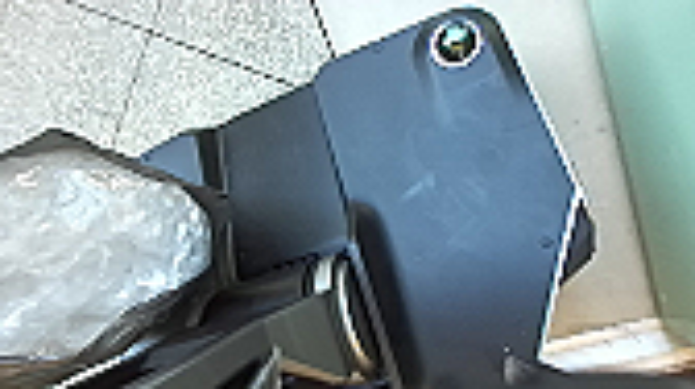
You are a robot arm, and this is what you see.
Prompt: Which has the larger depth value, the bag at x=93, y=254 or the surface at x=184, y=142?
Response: The surface at x=184, y=142

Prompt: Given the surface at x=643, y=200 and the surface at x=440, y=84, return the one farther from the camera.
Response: The surface at x=643, y=200

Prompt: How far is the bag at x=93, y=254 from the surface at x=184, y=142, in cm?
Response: ~28.2 cm

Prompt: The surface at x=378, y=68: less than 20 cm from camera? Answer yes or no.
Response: No

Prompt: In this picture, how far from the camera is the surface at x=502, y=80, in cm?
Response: ~40.4 cm

